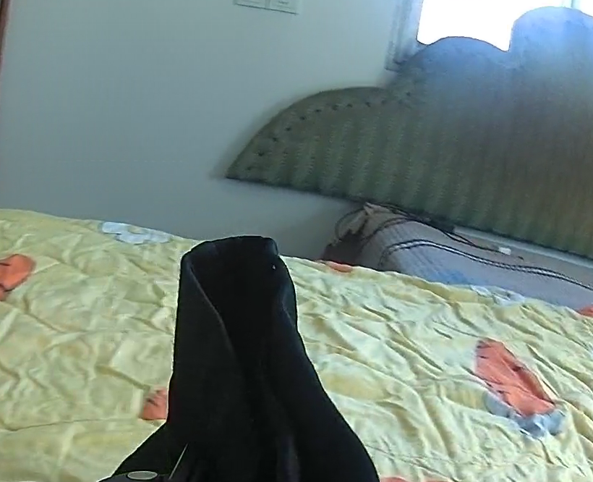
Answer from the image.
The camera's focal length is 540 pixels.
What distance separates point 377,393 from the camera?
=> Point 377,393 lies at roughly 0.47m from the camera.
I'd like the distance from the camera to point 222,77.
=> The depth of point 222,77 is 1.48m.
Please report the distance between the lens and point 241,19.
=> In this image, the depth of point 241,19 is roughly 1.44m.
